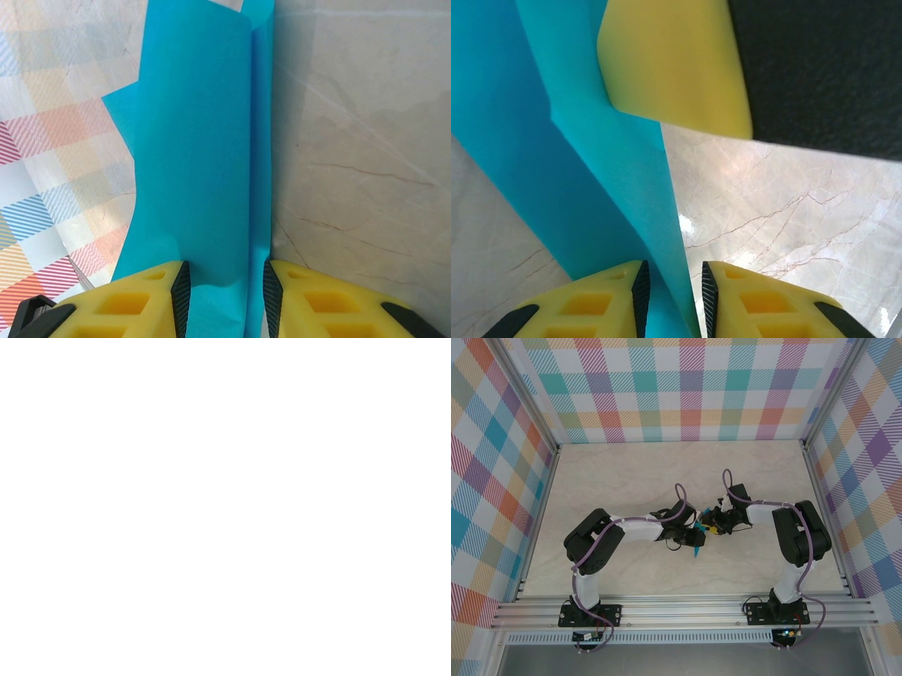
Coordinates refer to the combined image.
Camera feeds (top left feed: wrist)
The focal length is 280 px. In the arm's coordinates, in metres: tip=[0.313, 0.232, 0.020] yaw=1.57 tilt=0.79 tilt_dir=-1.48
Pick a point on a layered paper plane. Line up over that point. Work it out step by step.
Layered paper plane: at (197, 140)
Spot straight below the gripper: (226, 274)
Error right in the picture: about -0.008 m
Error up in the picture: about 0.047 m
Picture right, in the arm's axes = (cos(yaw), sin(yaw)) = (cos(1.57), sin(1.57)) = (0.001, 1.000)
Picture up, in the arm's axes = (-sin(yaw), cos(yaw)) = (-1.000, 0.001)
Move = error right * picture right + error up * picture up = -0.008 * (0.001, 1.000) + 0.047 * (-1.000, 0.001) = (-0.047, -0.008) m
Target = tip + move = (0.313, 0.232) + (-0.047, -0.008) = (0.266, 0.224) m
Distance to move = sqrt((-0.047)^2 + (-0.008)^2) = 0.048 m
Lined up before moving (within 0.02 m)? 0.048 >= 0.02, so no
